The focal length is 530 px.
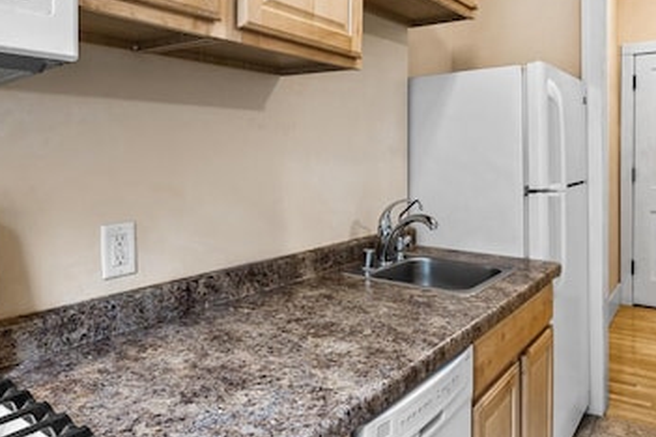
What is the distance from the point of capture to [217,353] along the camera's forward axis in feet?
3.79

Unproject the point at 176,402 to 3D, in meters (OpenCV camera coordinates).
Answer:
(-0.24, 0.30, 0.95)

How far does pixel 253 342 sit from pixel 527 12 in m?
2.30

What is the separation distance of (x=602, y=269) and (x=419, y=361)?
1873 millimetres

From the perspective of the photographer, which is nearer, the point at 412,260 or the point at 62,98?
the point at 62,98

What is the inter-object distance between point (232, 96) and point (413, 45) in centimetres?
122

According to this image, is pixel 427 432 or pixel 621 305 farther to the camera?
pixel 621 305

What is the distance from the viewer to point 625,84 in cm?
391

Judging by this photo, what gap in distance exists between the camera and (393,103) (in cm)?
217

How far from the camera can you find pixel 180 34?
1127 mm

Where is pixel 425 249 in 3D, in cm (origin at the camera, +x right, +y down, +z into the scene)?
(42, 13, 224)

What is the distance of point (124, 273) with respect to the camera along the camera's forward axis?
4.27ft

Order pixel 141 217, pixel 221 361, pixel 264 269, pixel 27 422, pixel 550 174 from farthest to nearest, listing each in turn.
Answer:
pixel 550 174
pixel 264 269
pixel 141 217
pixel 221 361
pixel 27 422

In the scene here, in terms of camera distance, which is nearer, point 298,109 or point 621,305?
point 298,109

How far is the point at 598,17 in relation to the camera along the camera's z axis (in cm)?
237

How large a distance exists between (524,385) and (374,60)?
1290mm

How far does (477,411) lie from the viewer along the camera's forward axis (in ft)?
4.43

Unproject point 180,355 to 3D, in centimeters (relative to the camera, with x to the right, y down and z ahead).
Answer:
(-29, 27, 115)

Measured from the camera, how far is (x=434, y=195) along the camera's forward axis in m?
2.23

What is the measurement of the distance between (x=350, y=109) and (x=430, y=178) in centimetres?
52

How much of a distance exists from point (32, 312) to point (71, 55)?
610 mm

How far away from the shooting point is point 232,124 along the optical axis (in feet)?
5.02

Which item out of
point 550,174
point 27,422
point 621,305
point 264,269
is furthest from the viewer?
point 621,305
